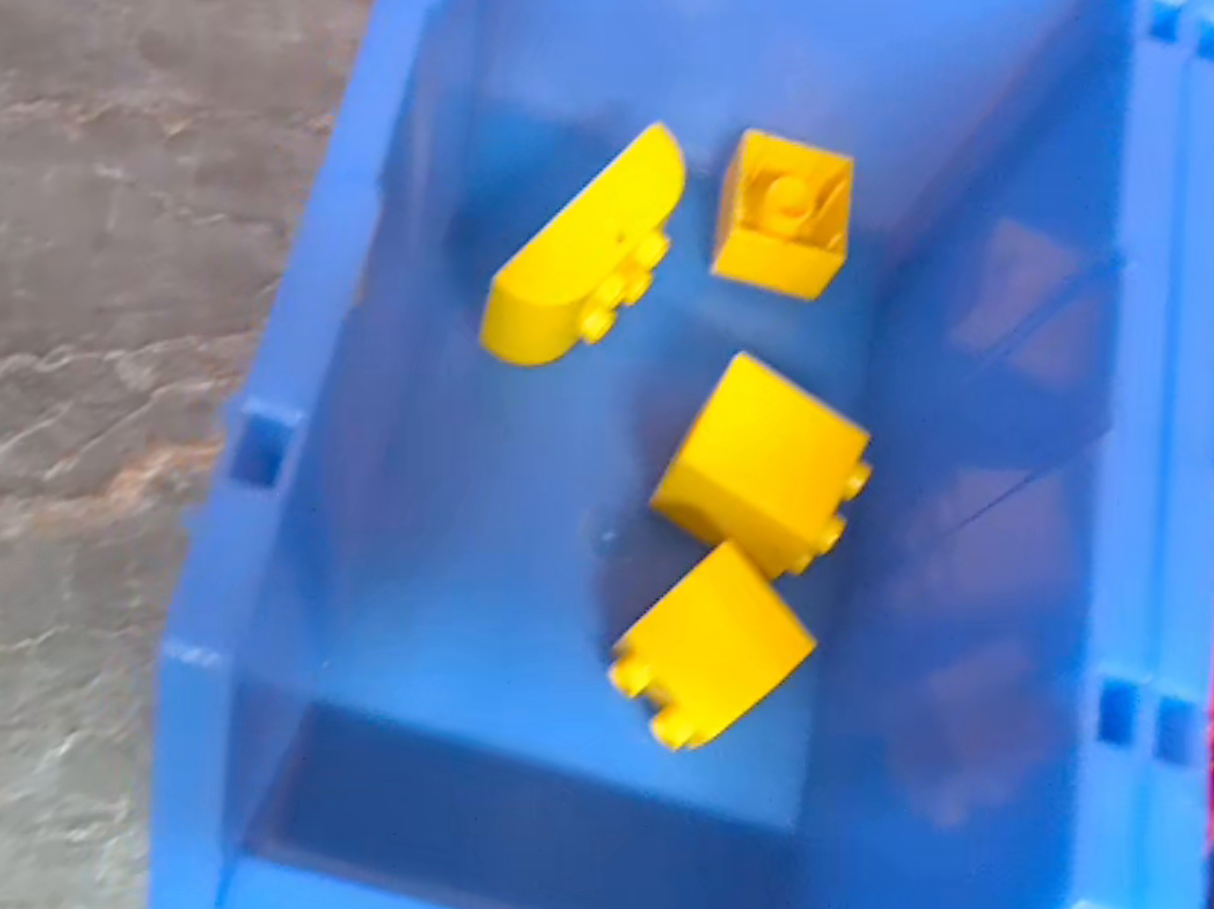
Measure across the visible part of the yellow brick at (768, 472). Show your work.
Real size ≈ 4.3 cm
Endpoints: (691, 426), (843, 517)
Apparent size = √((843 - 691)² + (517 - 426)²) = 177 px
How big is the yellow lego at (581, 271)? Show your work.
Real size ≈ 6.5 cm
Endpoints: (496, 355), (684, 172)
Apparent size = √((684 - 496)² + (355 - 172)²) = 262 px
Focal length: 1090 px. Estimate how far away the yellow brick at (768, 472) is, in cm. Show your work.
Depth = focal length × real size / apparent size = 1090 × 4.3 / 177 = 26.5 cm
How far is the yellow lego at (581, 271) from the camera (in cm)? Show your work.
Depth = focal length × real size / apparent size = 1090 × 6.5 / 262 = 27.0 cm
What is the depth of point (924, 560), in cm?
24.7
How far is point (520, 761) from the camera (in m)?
0.268
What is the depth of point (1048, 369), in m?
0.215
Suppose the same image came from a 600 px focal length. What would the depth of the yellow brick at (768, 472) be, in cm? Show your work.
Depth = focal length × real size / apparent size = 600 × 4.3 / 177 = 14.6 cm
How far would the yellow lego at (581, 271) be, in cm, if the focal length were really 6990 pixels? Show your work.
Depth = focal length × real size / apparent size = 6990 × 6.5 / 262 = 173.4 cm
